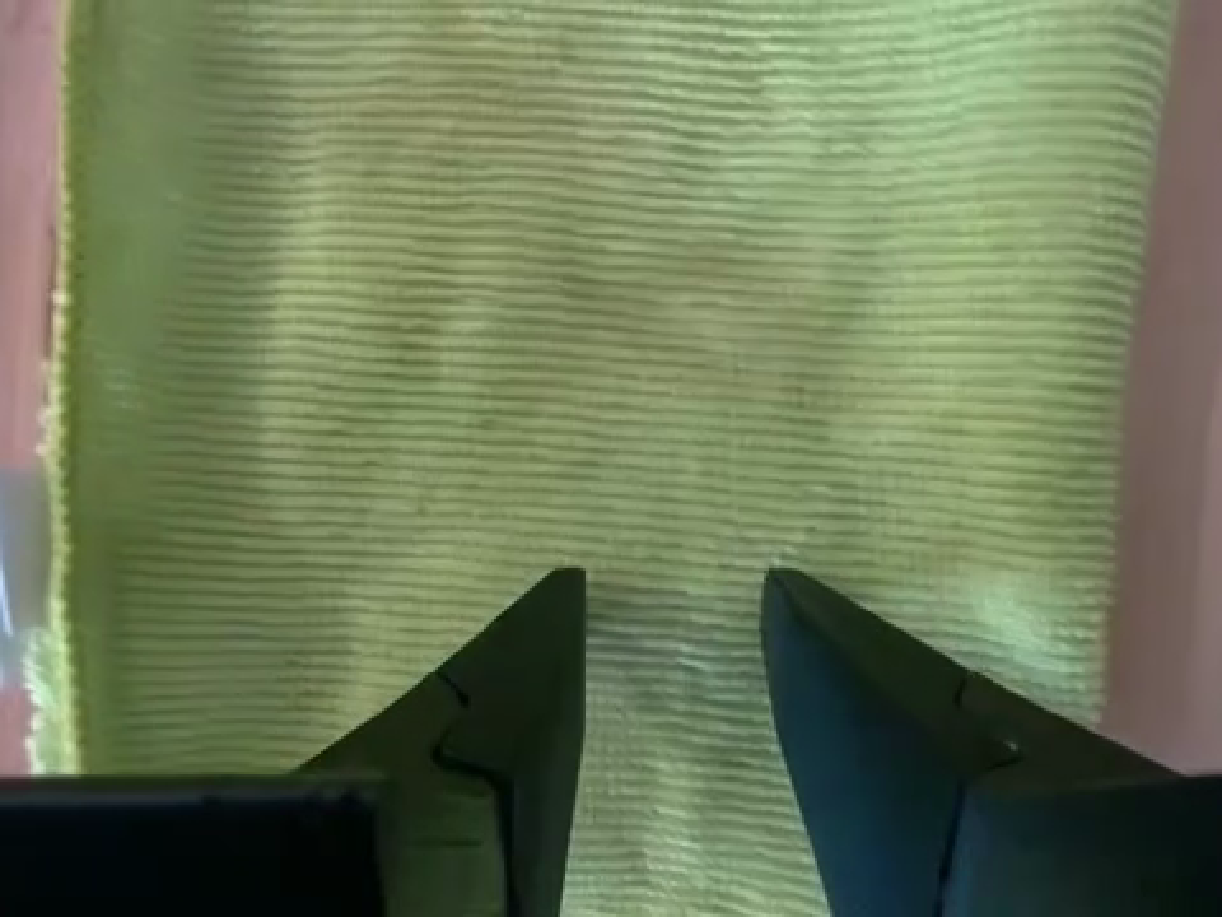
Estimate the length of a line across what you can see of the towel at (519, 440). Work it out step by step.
True size ~ 13.9 cm
Edges: (51, 418), (1114, 469)
Apparent size = sqrt((1114 - 51)**2 + (469 - 418)**2) = 1064 px
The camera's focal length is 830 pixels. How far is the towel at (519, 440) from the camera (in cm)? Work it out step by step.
Depth = focal length * true size / apparent size = 830 * 13.9 / 1064 = 10.8 cm
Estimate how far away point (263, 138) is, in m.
0.113
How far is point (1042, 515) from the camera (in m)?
0.104
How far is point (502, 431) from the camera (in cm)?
11.2
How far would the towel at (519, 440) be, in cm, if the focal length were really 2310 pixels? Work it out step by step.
Depth = focal length * true size / apparent size = 2310 * 13.9 / 1064 = 30.2 cm
